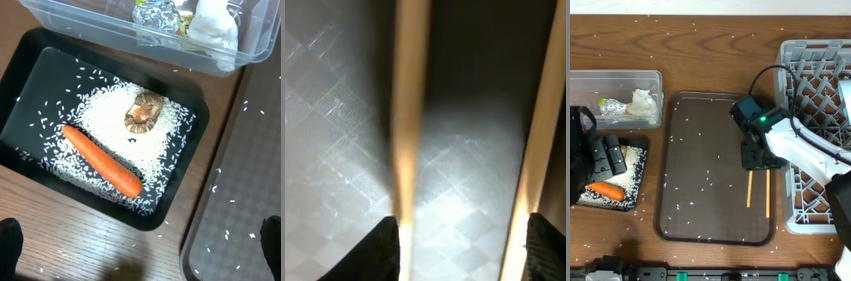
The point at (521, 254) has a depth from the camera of 4.5 in.
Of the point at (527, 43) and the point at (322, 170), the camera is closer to the point at (527, 43).
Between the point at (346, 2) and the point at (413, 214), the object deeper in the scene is the point at (413, 214).
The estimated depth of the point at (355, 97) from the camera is 3.6 in.
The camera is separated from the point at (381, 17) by 3.2 in.
